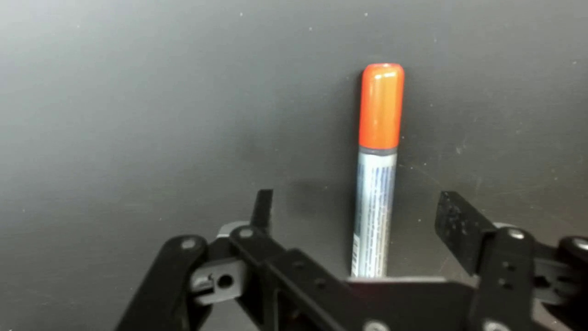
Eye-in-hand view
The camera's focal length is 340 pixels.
Give me the range from the camera to the spot at pixel (549, 96). Give it in inches. Along the camera's viewing axis, the spot at pixel (549, 96) is 6.4 in out.
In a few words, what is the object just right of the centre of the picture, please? A marker with an orange-red cap.
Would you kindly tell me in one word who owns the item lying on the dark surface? Unknown
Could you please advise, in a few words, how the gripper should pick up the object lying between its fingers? Grip it gently across its narrow sides.
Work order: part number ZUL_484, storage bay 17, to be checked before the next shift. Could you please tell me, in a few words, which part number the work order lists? Part number ZUL_484.
From the camera, how far is the marker at (377, 184) (inches)? In camera coordinates, the marker at (377, 184) has a depth of 6.4 in.
